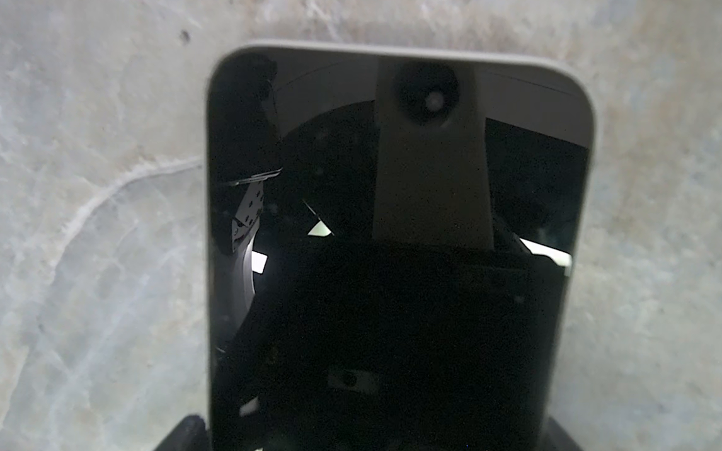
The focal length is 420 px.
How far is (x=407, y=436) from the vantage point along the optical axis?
90mm

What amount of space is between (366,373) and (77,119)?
3.08 inches

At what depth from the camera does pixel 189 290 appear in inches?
3.83

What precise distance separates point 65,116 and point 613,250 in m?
0.116

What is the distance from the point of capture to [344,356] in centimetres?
8.8

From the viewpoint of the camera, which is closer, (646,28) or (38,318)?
(646,28)

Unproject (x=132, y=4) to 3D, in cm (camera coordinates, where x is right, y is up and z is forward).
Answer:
(-4.5, 4.1, 8.2)

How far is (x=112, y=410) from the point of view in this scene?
0.355 ft

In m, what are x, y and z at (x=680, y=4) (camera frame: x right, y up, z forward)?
(0.057, 0.037, 0.073)

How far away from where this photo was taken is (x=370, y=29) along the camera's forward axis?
79 millimetres

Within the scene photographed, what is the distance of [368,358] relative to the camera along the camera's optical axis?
0.087 meters

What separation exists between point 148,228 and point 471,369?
0.242 feet

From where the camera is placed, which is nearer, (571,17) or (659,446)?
(571,17)

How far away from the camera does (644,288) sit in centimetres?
8.7

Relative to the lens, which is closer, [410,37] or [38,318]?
[410,37]

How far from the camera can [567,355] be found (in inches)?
3.66

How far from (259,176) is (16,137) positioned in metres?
0.057

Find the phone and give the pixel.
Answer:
(397, 278)
